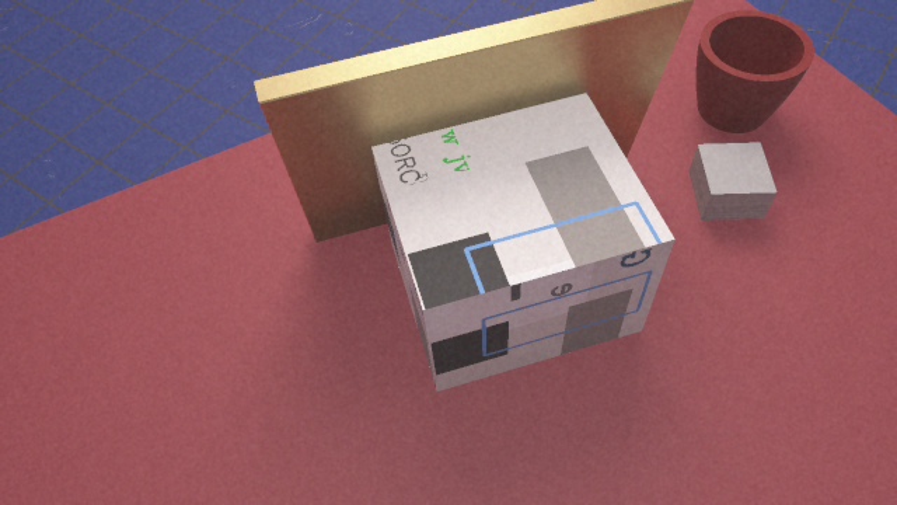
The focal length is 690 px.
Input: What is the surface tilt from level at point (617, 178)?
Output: approx. 0°
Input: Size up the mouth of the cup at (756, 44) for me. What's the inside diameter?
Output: approx. 4.3 centimetres
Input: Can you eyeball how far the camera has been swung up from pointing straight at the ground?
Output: approx. 35°
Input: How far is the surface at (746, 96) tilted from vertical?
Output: approx. 8°
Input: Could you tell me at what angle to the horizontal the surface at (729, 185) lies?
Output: approx. 1°
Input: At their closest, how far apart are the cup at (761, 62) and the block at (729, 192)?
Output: approx. 1.9 centimetres
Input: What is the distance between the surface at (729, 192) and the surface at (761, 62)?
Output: approx. 9.1 centimetres
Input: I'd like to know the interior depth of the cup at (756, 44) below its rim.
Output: approx. 3.5 centimetres
